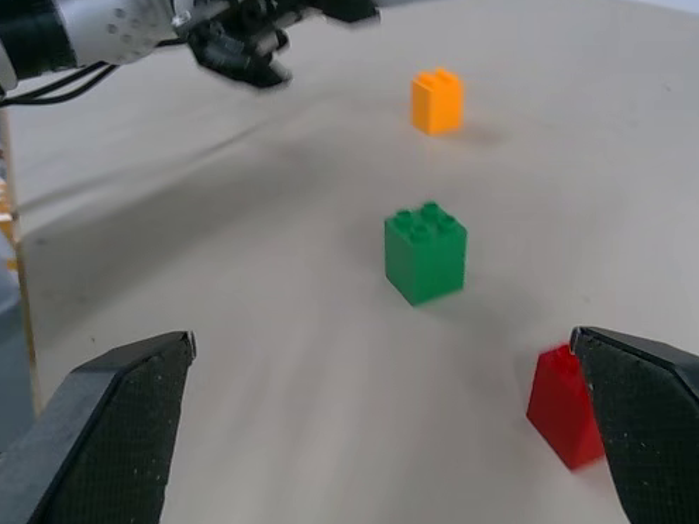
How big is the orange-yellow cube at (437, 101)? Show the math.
True span ~ 5.1 cm
Edge pixels: (437, 69), (437, 134)
Apparent span = 134 - 69 = 65 px
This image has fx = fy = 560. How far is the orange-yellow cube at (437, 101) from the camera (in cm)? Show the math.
Distance = focal length * true span / apparent span = 560 * 5.1 / 65 = 43.9 cm
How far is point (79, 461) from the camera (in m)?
0.061
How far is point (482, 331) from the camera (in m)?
0.274
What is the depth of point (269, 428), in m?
0.239
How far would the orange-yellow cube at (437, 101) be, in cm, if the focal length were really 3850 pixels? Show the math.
Distance = focal length * true span / apparent span = 3850 * 5.1 / 65 = 302.1 cm
